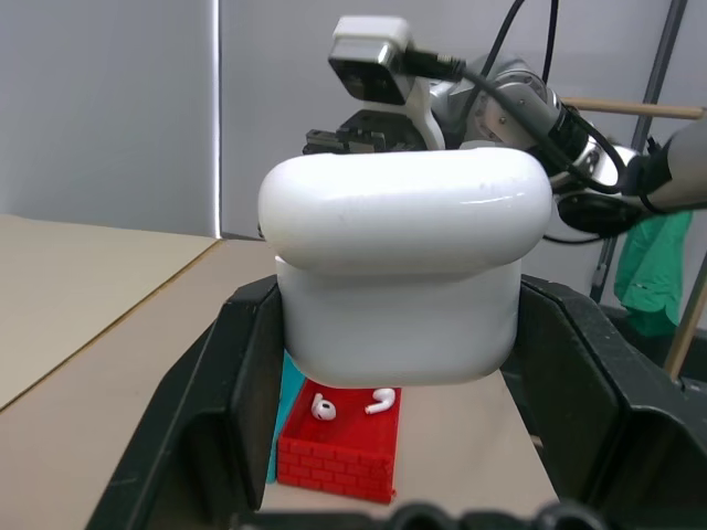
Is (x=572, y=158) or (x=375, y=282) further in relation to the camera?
(x=572, y=158)

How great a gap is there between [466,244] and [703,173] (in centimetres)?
32.1

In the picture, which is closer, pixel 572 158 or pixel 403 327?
pixel 403 327

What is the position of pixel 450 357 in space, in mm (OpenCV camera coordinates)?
(20, 19, 89)

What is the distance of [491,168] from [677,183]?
0.329m

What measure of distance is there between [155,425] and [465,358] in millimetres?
59

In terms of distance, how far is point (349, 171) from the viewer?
0.075m

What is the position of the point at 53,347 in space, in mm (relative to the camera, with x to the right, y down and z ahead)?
(-257, 69, 367)

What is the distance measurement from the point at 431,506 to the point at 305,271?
4.5 cm

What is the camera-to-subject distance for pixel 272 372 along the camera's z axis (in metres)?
0.086

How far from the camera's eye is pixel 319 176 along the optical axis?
75 mm

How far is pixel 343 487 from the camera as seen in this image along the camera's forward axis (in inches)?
10.13

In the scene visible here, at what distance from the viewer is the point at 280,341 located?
0.093 m

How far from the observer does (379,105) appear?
0.258 meters

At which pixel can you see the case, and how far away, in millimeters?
(403,276), 83 millimeters

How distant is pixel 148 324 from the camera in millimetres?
427

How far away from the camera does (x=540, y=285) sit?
87mm
